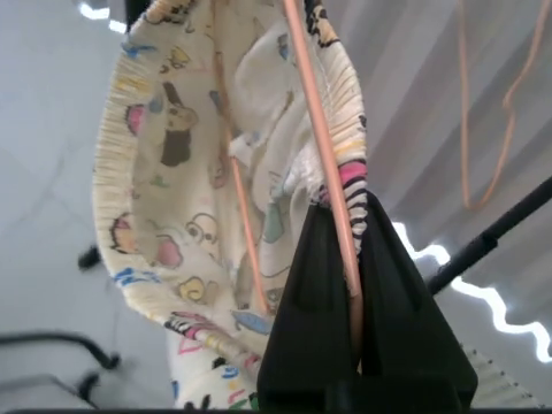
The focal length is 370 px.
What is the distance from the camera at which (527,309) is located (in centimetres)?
129.5

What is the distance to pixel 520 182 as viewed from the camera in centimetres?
108.4

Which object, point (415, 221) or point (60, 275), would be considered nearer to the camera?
point (60, 275)

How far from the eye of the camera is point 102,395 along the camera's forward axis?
93.3 centimetres

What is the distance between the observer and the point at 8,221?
1127 millimetres

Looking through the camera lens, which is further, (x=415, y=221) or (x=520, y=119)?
(x=415, y=221)

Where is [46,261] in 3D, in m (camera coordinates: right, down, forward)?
(-0.633, 0.151, 1.089)

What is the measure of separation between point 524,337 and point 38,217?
165.8 cm

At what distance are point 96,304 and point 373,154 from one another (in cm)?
101.7

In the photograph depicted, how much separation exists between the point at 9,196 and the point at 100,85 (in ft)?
1.78

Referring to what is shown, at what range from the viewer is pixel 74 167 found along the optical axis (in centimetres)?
127.3

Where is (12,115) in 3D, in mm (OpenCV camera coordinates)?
(-882, -308, 1324)

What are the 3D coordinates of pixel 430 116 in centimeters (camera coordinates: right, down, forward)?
(49.1, -28.7, 114.4)

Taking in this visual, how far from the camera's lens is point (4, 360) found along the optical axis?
93.9 cm

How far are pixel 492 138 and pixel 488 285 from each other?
60.2cm

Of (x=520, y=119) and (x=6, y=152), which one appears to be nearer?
(x=520, y=119)

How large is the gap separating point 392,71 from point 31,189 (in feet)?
3.83

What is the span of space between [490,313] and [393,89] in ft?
2.86

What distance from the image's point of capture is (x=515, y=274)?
127.8 centimetres

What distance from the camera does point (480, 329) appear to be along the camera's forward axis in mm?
1240

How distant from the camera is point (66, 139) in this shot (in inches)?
52.15
